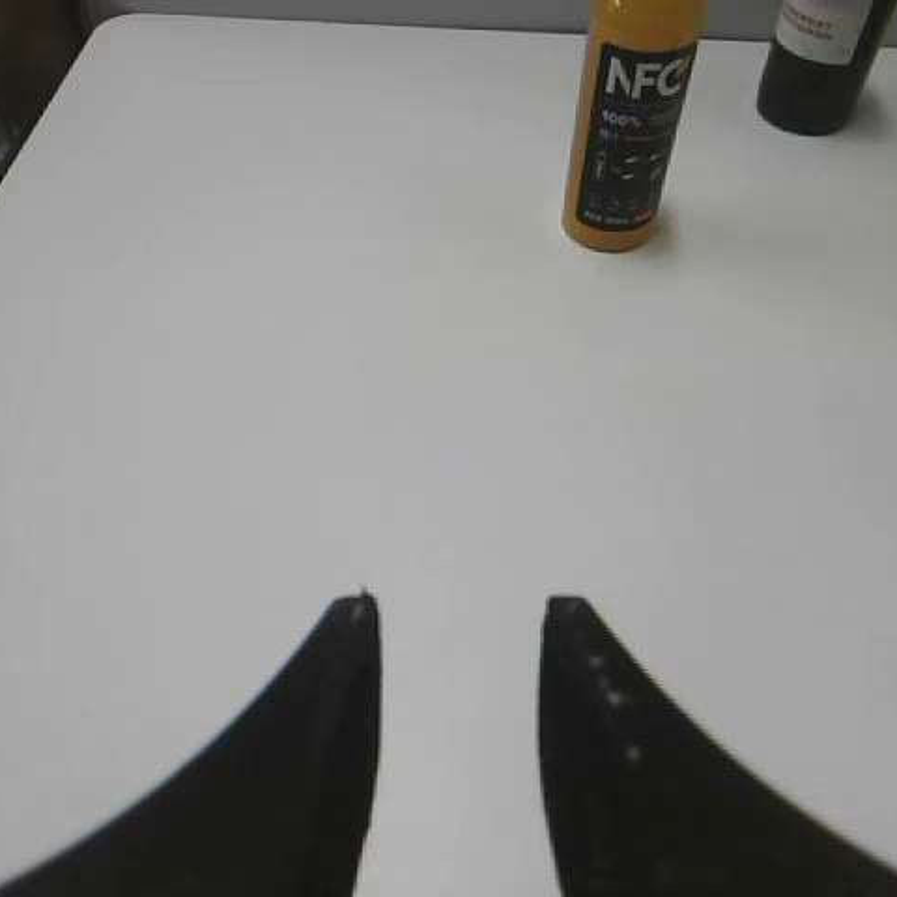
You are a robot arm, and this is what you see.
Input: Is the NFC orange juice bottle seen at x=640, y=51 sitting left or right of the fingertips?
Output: I'd say right.
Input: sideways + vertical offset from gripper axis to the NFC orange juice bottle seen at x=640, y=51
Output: Shift 0.086 m right and 0.084 m up.
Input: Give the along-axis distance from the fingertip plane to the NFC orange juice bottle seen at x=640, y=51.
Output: Approx. 0.356 m.
